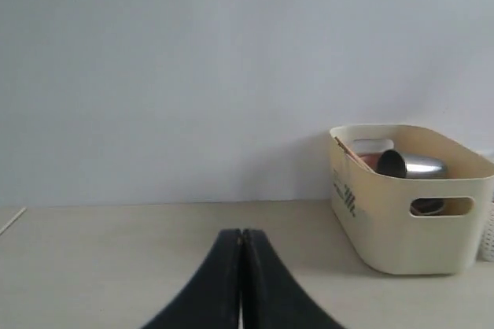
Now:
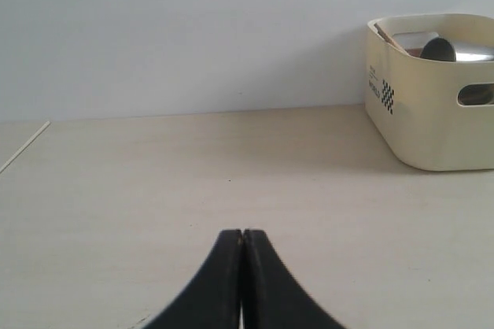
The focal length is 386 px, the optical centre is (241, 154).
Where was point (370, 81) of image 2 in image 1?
[334, 182]
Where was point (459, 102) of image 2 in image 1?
[412, 213]
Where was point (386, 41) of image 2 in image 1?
[346, 152]
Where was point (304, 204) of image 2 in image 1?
hidden
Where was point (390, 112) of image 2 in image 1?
[353, 215]
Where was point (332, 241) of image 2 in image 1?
out of view
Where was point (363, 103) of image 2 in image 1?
[329, 199]
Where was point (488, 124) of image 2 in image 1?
[439, 233]
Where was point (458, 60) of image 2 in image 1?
[408, 172]
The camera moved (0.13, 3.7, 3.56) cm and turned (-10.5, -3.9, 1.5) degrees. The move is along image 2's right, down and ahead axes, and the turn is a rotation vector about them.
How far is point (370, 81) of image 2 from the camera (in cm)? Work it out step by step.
In image 1: (334, 182)
Lens distortion: small
With the camera's turn undone = (334, 182) rotated by (10.5, 3.9, -1.5) degrees = (363, 108)
Parallax in y = 108 − 81 = 27 px
Pixels from centre = 108 − 154 = -46 px
Depth = (focal length × move down − pixels from centre × move ahead) ÷ parallax = (386 × 3.7 − (-46) × 3.56) ÷ 27 = (1428.2 − (-163.76)) ÷ 27 = 1591.96 ÷ 27 = 59.0 cm
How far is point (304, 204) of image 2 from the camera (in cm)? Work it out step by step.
In image 1: hidden, so can't triangulate
Estimated depth ≈ 44.6 cm
